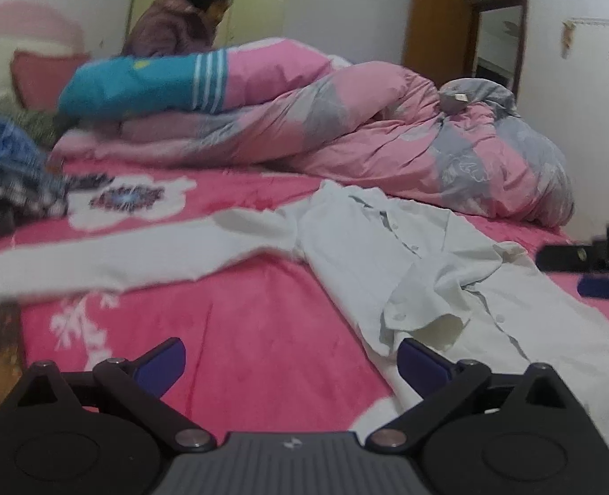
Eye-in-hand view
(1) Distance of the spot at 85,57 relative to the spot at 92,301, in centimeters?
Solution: The actual distance between the spot at 92,301 and the spot at 85,57 is close to 149.9 centimetres.
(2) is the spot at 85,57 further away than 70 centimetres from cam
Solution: Yes.
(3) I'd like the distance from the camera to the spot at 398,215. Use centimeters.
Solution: Seen from the camera, the spot at 398,215 lies at a depth of 60.4 centimetres.
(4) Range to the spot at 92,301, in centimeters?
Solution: The camera depth at the spot at 92,301 is 24.7 centimetres.
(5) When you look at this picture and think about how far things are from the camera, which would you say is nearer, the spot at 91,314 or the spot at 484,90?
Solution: Between the spot at 91,314 and the spot at 484,90, the one more in the foreground is the spot at 91,314.
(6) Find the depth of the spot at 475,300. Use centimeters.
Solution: The depth of the spot at 475,300 is 36.2 centimetres.
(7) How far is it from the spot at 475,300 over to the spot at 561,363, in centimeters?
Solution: The distance separating the spot at 475,300 and the spot at 561,363 is roughly 13.5 centimetres.
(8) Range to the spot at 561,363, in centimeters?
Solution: Along the camera's viewing axis, the spot at 561,363 is 26.0 centimetres out.
